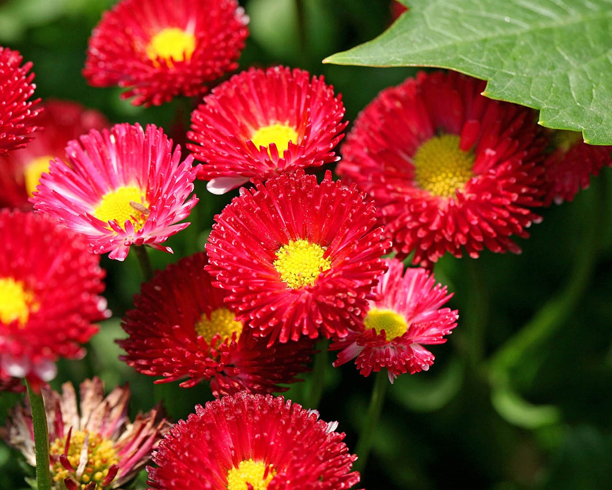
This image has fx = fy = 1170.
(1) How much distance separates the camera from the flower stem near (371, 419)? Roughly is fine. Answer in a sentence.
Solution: The picture puts the flower stem near (371, 419) at a depth of 8in.
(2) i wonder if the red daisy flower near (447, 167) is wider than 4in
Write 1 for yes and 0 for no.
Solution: 0
